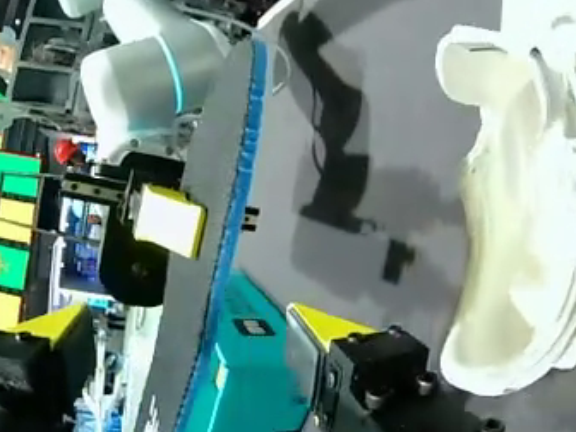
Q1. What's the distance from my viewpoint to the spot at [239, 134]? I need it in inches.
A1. About 4.6in.

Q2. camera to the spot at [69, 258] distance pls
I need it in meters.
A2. The camera is 5.643m from the spot at [69, 258].

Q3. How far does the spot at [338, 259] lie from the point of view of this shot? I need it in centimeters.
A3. It's about 47.8cm away.

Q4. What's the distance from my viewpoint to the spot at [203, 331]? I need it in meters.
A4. 0.116m or so.

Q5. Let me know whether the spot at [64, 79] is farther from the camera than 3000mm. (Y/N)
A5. N

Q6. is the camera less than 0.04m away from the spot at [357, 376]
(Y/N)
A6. N

